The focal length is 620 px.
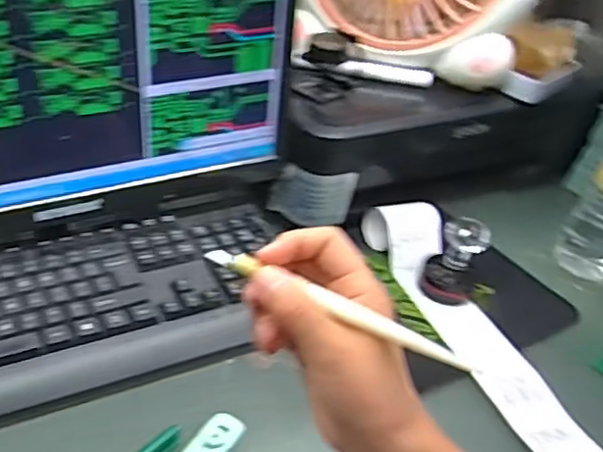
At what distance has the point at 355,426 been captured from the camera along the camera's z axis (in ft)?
1.052

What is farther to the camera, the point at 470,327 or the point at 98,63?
the point at 470,327

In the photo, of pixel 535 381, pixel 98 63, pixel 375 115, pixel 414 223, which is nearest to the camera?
pixel 98 63

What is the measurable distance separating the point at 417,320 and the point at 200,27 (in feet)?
1.050

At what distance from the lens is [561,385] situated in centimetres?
61.3

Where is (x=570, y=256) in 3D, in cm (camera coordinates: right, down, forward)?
(27.1, 3.6, 70.3)

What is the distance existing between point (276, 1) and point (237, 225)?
0.194m

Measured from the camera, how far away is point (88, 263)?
20.00 inches

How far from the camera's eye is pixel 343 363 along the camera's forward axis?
1.032 ft

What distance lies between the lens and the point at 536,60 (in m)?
0.723

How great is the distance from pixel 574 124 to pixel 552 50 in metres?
0.098

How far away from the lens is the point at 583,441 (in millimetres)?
500

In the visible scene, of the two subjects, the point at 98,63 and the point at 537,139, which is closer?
the point at 98,63

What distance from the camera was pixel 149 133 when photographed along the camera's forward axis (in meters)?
0.528

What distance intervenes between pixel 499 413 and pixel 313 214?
0.826 ft

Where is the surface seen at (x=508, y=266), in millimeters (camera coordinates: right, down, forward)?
(194, 42, 643)

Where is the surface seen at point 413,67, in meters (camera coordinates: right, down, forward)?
(0.109, -0.161, 0.696)

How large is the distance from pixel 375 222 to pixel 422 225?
3.98 inches

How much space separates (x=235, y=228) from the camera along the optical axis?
0.582 m

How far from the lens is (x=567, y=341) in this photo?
2.022ft

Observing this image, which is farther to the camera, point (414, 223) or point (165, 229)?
point (414, 223)

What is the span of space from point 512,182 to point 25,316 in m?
0.584

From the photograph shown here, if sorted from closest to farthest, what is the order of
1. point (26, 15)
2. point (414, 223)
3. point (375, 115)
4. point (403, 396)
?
1. point (403, 396)
2. point (26, 15)
3. point (375, 115)
4. point (414, 223)
